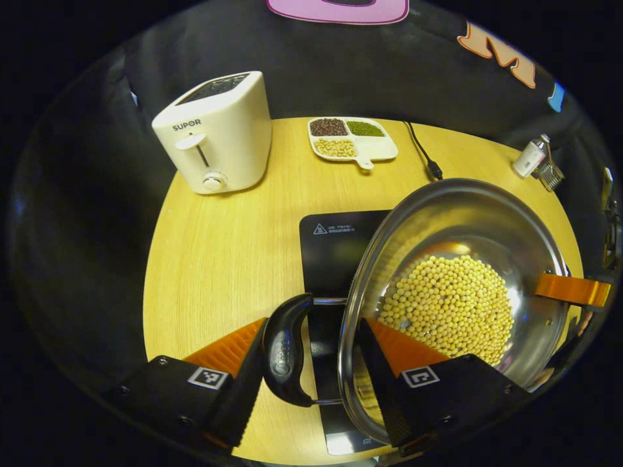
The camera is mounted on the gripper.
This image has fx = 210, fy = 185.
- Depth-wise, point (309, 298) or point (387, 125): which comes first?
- point (309, 298)
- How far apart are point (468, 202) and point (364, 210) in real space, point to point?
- roughly 140mm
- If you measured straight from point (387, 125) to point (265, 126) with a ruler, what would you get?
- roughly 270mm
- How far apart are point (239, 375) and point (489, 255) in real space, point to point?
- roughly 278mm
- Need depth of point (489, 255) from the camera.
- roughly 182mm
